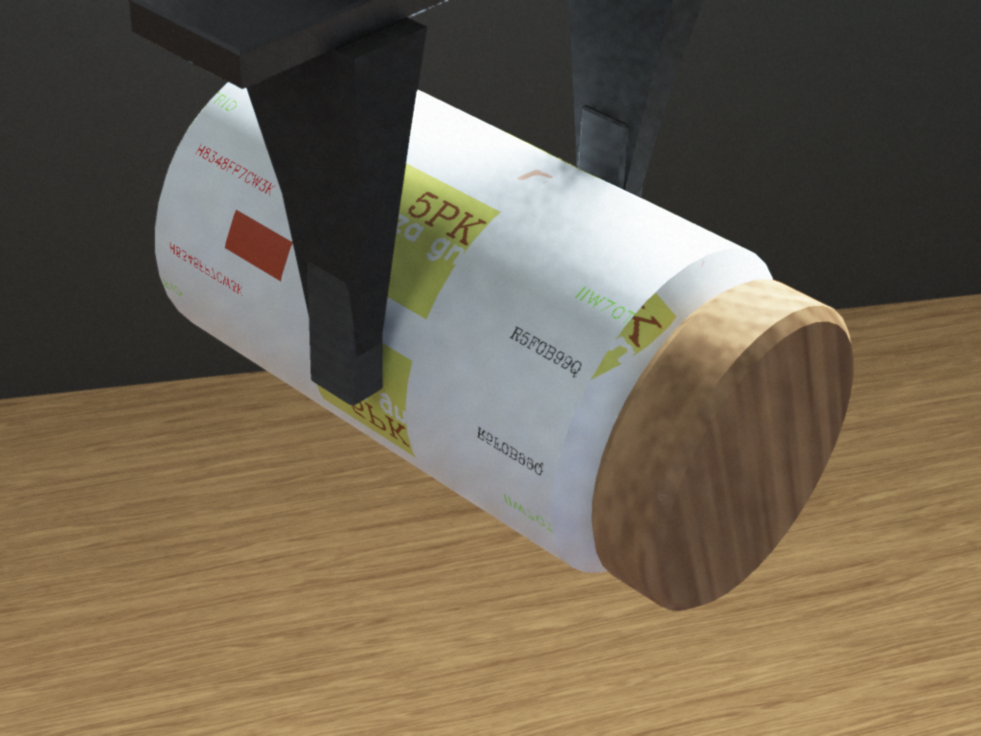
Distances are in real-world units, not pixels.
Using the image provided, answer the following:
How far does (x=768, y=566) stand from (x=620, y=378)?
2.042 meters

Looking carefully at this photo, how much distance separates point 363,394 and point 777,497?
75mm

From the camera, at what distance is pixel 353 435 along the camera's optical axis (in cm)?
263.0

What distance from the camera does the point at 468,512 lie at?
7.938 ft

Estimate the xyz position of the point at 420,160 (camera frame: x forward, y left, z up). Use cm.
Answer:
(31.3, 1.3, 3.7)

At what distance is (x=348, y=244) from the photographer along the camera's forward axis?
0.921 feet

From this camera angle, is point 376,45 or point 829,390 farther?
point 829,390

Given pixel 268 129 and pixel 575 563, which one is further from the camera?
pixel 575 563

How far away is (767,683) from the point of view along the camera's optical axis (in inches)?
80.74

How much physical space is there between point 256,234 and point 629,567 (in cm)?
9.4

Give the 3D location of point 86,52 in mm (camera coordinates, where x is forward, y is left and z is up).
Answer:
(2558, 594, 464)

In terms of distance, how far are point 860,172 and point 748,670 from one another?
1.115 m

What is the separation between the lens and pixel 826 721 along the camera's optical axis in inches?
78.16

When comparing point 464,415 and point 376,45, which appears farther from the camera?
point 464,415

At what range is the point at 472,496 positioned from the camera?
1.015 ft

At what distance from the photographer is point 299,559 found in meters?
2.320

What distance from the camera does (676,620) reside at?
2.172 m
